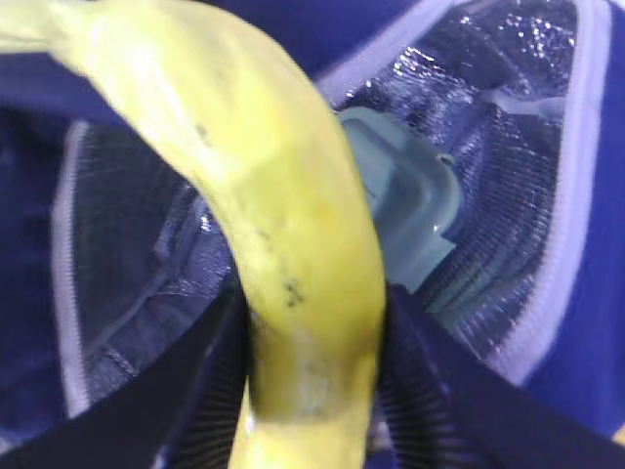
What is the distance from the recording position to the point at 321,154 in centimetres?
9.5

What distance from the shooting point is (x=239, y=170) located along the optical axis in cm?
9.0

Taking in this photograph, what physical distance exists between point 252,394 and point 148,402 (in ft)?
0.136

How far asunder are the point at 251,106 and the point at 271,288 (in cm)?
3.6

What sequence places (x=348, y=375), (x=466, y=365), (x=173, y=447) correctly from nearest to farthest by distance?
(x=173, y=447) < (x=466, y=365) < (x=348, y=375)

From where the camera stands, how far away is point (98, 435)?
63mm

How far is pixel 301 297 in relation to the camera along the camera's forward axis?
96 mm

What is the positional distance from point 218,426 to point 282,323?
22mm

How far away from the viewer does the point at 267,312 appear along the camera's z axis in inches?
3.90

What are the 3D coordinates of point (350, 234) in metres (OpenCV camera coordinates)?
(0.007, 0.004, 0.098)

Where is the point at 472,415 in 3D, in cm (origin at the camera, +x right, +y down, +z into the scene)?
(2.2, 2.8, 6.7)

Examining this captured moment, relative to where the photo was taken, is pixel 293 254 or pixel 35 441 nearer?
pixel 35 441

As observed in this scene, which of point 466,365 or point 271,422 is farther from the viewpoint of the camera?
point 271,422

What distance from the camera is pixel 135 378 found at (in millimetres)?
79

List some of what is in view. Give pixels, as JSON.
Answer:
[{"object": "lunch box", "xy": [405, 209]}]

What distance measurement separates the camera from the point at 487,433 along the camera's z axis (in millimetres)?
63

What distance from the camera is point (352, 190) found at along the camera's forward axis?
100mm
